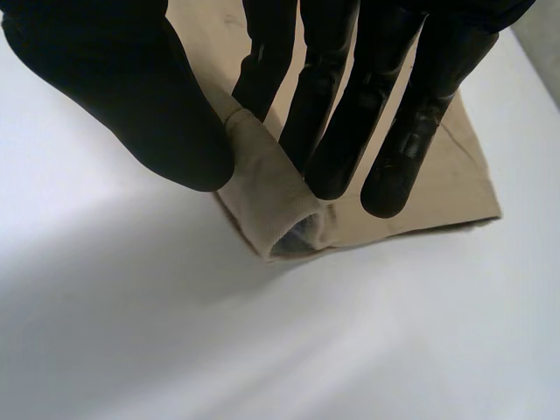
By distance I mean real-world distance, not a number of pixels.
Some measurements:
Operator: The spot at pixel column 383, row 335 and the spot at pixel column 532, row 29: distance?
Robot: Approx. 64.8cm
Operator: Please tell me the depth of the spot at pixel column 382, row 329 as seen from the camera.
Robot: Approx. 27.1cm
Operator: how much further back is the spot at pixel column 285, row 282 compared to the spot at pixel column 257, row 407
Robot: Approx. 3.6cm
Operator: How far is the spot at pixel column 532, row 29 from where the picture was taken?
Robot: Approx. 60.4cm
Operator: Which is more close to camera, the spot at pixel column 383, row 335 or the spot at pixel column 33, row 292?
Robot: The spot at pixel column 33, row 292
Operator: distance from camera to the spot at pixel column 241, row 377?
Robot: Approx. 21.1cm
